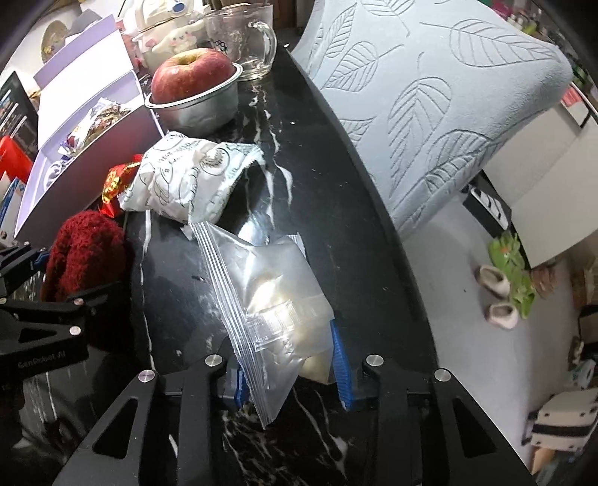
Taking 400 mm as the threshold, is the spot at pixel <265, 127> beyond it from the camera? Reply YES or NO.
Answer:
NO.
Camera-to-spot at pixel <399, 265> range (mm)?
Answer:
145 mm.
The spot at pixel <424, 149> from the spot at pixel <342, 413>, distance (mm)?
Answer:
274 mm.
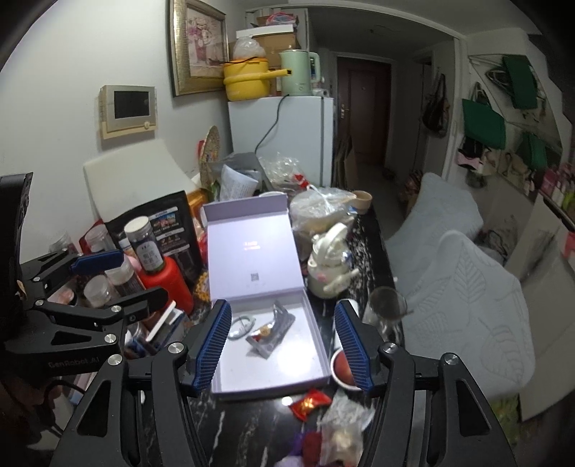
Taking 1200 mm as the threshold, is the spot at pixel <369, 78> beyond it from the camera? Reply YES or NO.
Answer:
YES.
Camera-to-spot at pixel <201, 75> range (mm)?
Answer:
673 mm.
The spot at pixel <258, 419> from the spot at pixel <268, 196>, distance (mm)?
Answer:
522 mm.
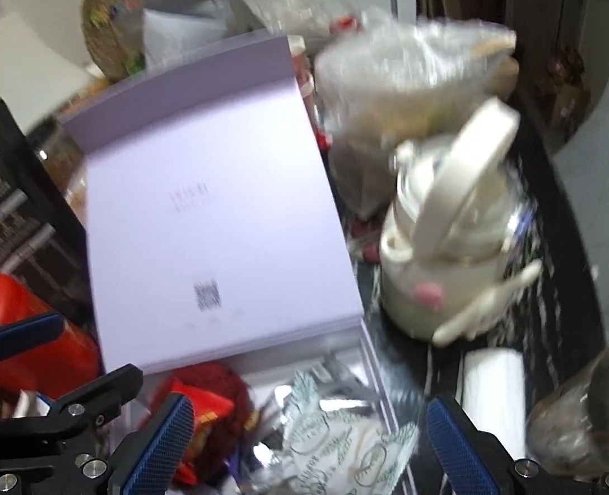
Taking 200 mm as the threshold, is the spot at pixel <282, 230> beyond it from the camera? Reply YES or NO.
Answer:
YES.
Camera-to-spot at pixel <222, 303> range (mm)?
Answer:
254 mm.
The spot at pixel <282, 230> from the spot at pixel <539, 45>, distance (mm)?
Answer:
3176 mm.
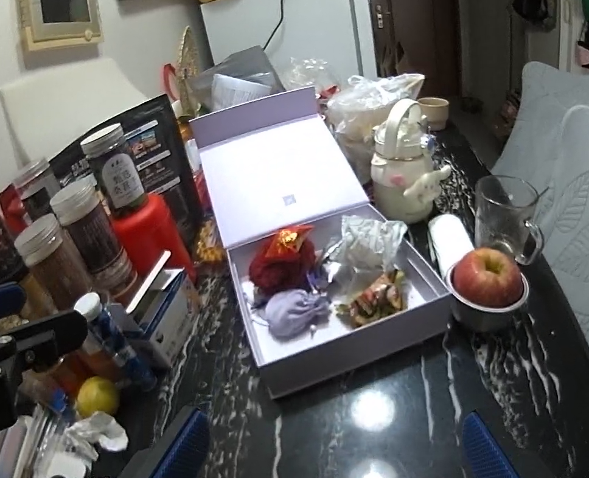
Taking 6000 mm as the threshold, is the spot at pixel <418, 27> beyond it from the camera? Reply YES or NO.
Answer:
NO.
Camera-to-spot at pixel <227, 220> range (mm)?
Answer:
551 mm.
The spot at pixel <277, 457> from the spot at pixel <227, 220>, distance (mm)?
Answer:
341 mm.
